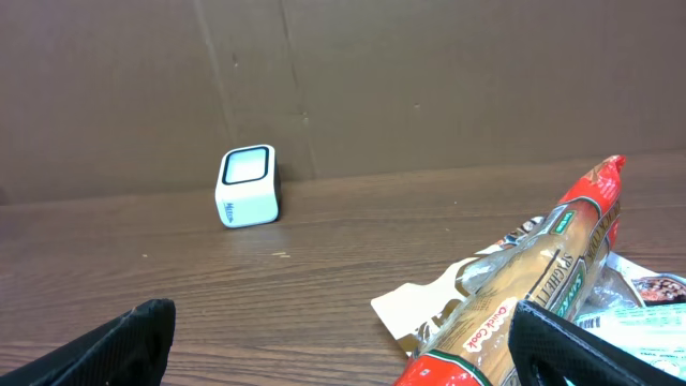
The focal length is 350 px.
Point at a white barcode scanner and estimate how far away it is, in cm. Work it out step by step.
Pixel: (249, 181)
Edge pixels: (215, 191), (278, 181)
Size in pixels = √((278 − 215)² + (191 − 181)²) = 64 px
Real size ≈ 9.7 cm
Depth = focal length × real size / size in pixels = 350 × 9.7 / 64 = 53.0 cm
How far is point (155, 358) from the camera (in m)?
0.09
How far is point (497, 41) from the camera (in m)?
0.53
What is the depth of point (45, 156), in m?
0.76
